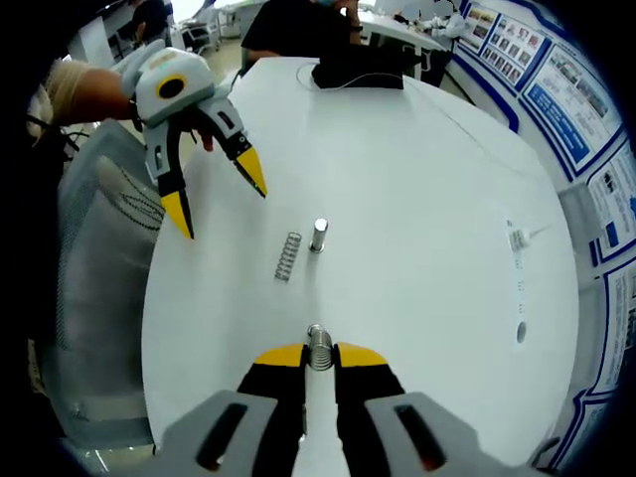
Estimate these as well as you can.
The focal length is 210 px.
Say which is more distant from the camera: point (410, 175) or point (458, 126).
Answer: point (458, 126)
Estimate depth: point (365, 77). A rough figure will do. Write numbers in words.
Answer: fourteen inches
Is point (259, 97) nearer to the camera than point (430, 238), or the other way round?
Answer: point (430, 238)
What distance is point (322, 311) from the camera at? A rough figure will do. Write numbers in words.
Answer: eight inches
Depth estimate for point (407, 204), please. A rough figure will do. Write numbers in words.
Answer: eleven inches
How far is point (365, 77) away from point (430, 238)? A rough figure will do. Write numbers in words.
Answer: fifteen inches
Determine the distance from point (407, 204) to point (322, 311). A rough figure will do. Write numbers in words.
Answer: seven inches
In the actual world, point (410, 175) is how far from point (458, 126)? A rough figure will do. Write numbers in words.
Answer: eleven inches
